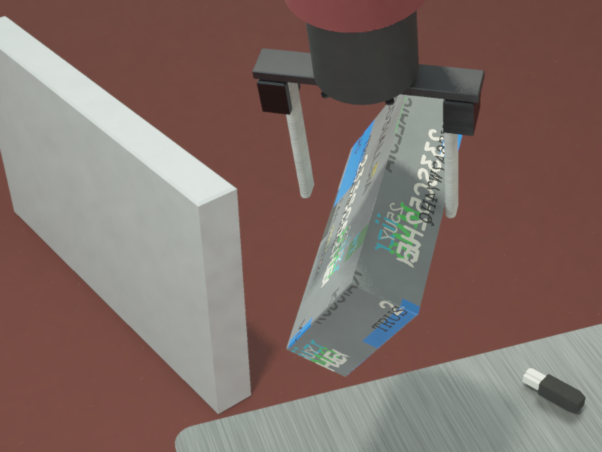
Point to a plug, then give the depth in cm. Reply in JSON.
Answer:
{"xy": [555, 390], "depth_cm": 82.7}

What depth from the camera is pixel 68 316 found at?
1993mm

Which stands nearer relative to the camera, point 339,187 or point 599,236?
point 339,187

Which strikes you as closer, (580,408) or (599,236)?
(580,408)

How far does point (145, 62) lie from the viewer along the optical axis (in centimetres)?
279.4

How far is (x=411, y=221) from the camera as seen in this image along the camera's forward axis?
604 millimetres

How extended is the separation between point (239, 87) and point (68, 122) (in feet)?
3.03

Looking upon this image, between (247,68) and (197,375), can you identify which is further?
(247,68)

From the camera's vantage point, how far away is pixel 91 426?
5.808ft

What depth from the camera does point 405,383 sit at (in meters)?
0.85

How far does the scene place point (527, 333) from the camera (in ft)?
6.33

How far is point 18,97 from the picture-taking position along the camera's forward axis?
1.96 m

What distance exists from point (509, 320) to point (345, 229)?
1375 mm

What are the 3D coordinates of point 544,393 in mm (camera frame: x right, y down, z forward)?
(191, 132, 835)

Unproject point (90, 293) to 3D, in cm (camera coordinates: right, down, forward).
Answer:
(-40.5, 13.0, 204.4)

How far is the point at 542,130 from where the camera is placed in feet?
8.15

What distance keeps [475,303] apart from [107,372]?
690 millimetres

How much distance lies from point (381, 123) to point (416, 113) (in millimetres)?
40
